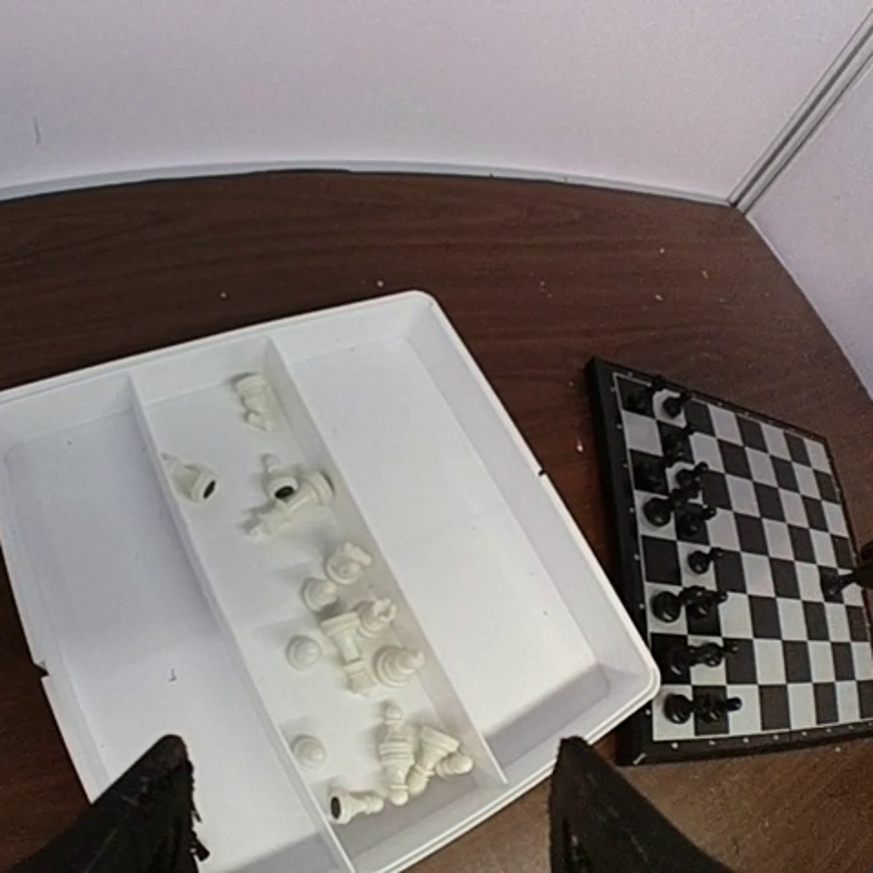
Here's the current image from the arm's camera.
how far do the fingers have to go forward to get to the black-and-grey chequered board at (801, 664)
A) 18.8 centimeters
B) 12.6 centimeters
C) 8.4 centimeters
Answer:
A) 18.8 centimeters
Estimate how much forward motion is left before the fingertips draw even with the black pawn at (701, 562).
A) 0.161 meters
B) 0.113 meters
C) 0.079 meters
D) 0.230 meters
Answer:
D) 0.230 meters
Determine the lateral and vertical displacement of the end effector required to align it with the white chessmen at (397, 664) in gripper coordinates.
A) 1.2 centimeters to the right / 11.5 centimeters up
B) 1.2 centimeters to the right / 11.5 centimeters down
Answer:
B) 1.2 centimeters to the right / 11.5 centimeters down
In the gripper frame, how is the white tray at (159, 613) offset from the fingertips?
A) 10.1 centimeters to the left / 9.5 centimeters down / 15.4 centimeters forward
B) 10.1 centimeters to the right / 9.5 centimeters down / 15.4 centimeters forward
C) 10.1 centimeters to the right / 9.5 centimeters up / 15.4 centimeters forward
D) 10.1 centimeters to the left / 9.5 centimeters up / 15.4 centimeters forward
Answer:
A) 10.1 centimeters to the left / 9.5 centimeters down / 15.4 centimeters forward
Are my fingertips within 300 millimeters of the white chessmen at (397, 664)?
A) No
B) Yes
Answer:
B) Yes
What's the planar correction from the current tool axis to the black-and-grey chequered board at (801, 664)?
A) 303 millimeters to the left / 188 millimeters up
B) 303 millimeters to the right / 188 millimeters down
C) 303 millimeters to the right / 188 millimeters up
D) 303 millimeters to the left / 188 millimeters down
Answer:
B) 303 millimeters to the right / 188 millimeters down
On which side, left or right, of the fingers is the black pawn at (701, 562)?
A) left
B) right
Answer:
B) right
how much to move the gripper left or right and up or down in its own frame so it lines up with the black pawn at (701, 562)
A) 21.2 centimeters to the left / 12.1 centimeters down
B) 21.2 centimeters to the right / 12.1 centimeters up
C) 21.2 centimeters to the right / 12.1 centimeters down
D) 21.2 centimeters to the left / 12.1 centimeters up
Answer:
C) 21.2 centimeters to the right / 12.1 centimeters down
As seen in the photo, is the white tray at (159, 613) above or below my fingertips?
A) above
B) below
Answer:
A) above
